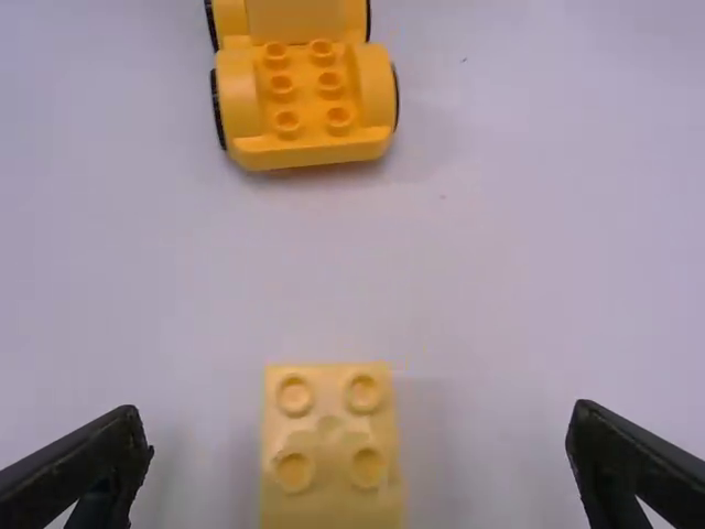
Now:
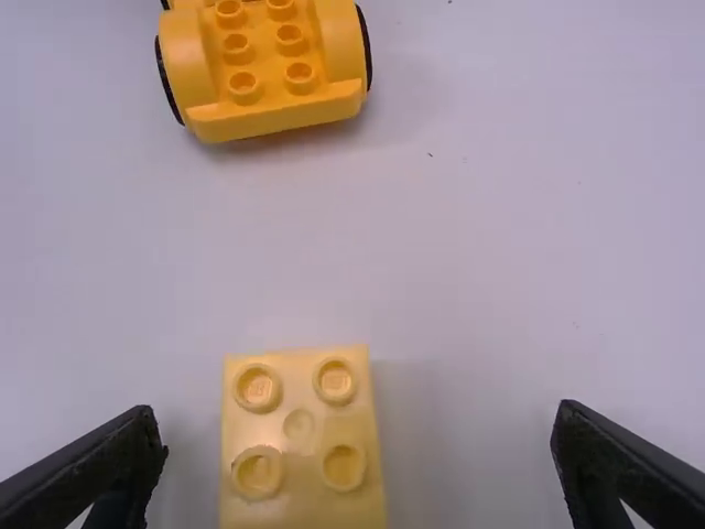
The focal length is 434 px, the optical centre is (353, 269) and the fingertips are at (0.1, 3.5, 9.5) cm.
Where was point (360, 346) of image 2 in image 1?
[385, 363]
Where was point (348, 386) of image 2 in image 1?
[373, 397]
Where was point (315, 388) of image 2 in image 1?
[344, 397]
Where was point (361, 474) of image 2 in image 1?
[385, 475]
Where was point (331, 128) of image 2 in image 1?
[359, 164]
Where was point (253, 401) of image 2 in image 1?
[290, 406]
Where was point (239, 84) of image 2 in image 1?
[283, 121]
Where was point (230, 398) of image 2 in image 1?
[271, 402]
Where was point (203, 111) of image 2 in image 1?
[249, 142]
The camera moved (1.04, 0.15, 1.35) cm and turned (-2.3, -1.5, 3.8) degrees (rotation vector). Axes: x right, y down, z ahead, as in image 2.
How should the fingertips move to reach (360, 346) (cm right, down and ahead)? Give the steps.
In image 1: (385, 363)
Lens distortion: small
Without the rotation = (385, 363) rotated by (2.3, 1.5, -3.8) degrees = (402, 342)
Parallax in x = 402 - 360 = 42 px
Pixels from centre = 402 - 353 = 49 px
Depth = (focal length * move right - pixels from centre * move ahead) / parallax = (434 * 1.04 - 49 * 1.35) / 42 = (451.36 - 66.15) / 42 = 385.21 / 42 = 9.2 cm
Right of the camera = (x - centre x) * depth / focal length = (360 - 353) * 9.2 / 434 = 0.1 cm
Down from the camera = (y - centre y) * depth / focal length = (346 - 269) * 9.2 / 434 = 1.6 cm
From the fingertips = (right, down, depth) - fingertips = (0.1, 1.6, 9.2) - (0.1, 3.5, 9.5) = (0.0, -1.9, -0.3) cm
Between the fingers? no
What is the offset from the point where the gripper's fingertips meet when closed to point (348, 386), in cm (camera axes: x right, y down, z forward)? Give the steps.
In image 1: (373, 397)
Lens distortion: small
Without the rotation = (373, 397) rotated by (2.3, 1.5, -3.8) degrees = (392, 377)
Parallax in x = 392 - 348 = 44 px
Pixels from centre = 392 - 353 = 39 px
Depth = (focal length * move right - pixels from centre * move ahead) / parallax = (434 * 1.04 - 39 * 1.35) / 44 = (451.36 - 52.65) / 44 = 398.71 / 44 = 9.1 cm
Right of the camera = (x - centre x) * depth / focal length = (348 - 353) * 9.1 / 434 = -0.1 cm
Down from the camera = (y - centre y) * depth / focal length = (386 - 269) * 9.1 / 434 = 2.5 cm
From the fingertips = (right, down, depth) - fingertips = (-0.1, 2.5, 9.1) - (0.1, 3.5, 9.5) = (-0.2, -1.0, -0.4) cm
Between the fingers? maybe
